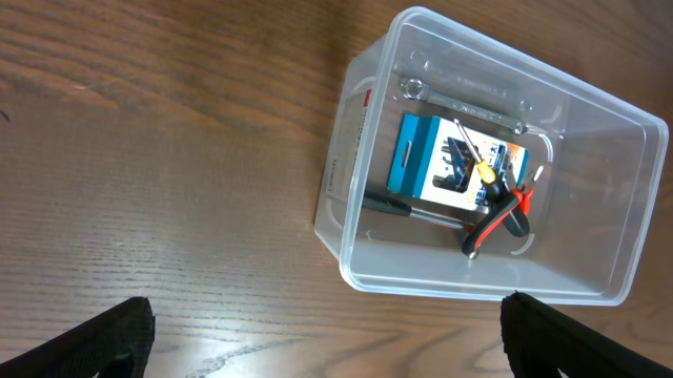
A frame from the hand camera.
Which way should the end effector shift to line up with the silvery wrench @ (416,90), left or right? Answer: right
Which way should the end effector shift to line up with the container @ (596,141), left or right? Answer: right
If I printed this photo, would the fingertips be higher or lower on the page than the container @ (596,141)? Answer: lower
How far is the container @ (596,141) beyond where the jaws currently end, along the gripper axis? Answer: roughly 28.7 centimeters
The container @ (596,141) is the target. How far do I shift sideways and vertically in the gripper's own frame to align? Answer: right: 28.2 centimeters, down: 4.3 centimeters
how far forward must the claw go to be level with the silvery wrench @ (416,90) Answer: roughly 26.7 centimeters
